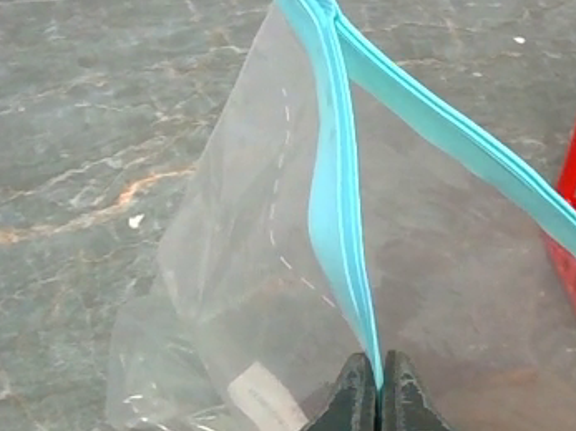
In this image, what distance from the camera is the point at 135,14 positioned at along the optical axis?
1.858ft

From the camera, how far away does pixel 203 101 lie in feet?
1.709

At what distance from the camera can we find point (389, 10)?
22.61 inches

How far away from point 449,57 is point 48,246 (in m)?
0.315

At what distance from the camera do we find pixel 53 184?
48.3 cm

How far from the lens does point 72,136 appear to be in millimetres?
504

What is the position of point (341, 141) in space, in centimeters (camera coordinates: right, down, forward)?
(0.8, -1.0, 10.1)

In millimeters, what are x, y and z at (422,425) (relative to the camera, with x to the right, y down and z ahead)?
(19, 30, 99)

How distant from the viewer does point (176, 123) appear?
1.676 feet

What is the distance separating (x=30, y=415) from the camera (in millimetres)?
401

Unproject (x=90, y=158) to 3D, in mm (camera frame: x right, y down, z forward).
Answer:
(-126, -36, 494)

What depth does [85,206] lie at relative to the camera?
0.474m

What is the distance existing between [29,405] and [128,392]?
5.2cm

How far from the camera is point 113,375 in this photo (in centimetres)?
41.3
